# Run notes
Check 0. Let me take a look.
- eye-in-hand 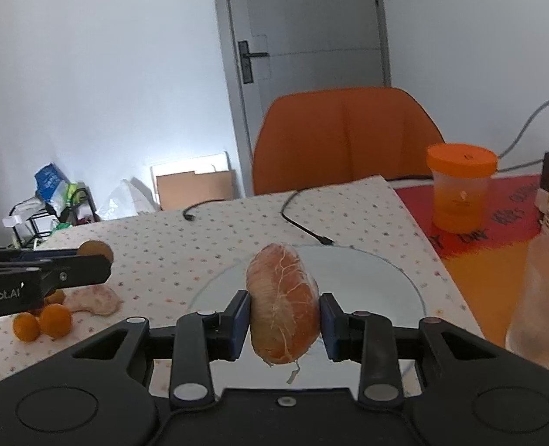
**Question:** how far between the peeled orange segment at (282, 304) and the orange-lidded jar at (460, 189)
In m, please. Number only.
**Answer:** 0.344

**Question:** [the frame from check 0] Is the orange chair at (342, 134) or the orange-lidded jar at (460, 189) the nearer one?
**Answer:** orange-lidded jar

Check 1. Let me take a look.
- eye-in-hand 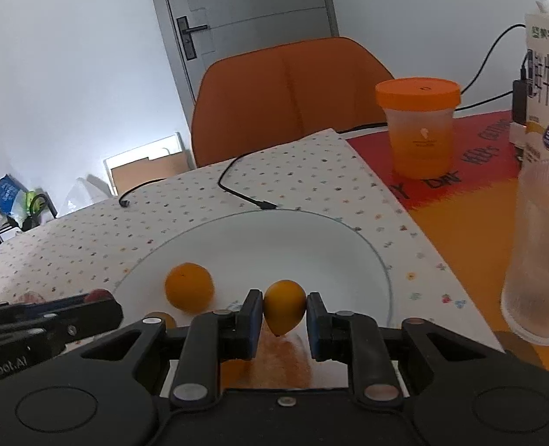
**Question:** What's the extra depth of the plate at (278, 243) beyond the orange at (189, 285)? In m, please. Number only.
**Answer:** 0.039

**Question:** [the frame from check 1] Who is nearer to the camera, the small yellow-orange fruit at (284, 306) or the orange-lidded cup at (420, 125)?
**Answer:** small yellow-orange fruit

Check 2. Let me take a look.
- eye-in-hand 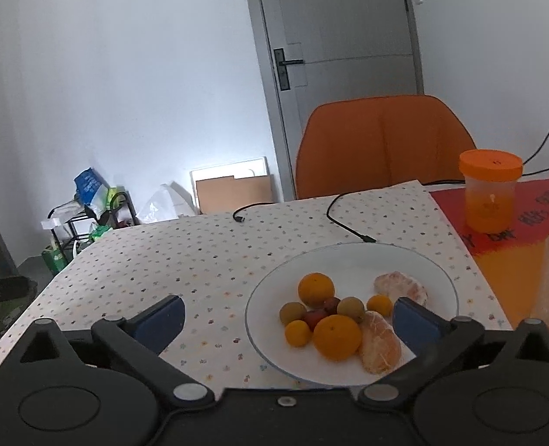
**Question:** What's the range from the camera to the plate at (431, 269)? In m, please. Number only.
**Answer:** 0.314

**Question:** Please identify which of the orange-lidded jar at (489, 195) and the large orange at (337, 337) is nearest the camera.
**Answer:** large orange

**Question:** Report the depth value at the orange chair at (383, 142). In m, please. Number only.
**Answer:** 0.795

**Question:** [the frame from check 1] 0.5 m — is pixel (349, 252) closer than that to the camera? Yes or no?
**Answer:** yes

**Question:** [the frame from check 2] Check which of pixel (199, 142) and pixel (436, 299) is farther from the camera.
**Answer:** pixel (199, 142)

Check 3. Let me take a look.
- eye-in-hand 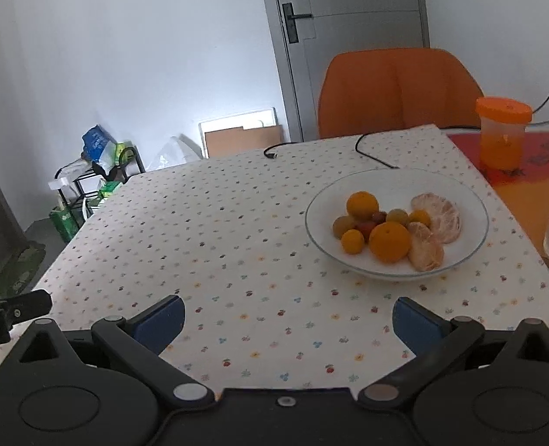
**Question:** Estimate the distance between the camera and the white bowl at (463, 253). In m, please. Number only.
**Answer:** 0.274

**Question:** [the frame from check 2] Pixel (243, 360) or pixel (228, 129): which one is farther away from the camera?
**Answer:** pixel (228, 129)

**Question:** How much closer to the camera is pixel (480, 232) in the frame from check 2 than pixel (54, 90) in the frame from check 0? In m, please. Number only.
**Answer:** 1.131

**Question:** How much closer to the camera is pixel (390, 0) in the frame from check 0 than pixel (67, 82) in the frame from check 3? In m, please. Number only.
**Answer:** 0.421

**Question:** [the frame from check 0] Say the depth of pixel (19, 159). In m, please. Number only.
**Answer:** 1.716

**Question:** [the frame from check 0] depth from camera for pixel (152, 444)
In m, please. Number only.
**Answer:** 0.042

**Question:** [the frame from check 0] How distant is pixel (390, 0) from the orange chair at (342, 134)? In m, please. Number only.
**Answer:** 1.140

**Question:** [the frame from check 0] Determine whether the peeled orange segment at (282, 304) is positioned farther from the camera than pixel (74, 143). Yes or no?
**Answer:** no

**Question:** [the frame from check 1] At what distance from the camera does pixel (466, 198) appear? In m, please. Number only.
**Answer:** 0.304

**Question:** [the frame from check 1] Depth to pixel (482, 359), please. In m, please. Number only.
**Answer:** 0.059

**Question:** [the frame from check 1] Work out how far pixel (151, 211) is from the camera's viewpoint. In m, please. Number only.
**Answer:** 0.435

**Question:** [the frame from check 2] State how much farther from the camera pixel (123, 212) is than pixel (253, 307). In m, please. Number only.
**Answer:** 1.661

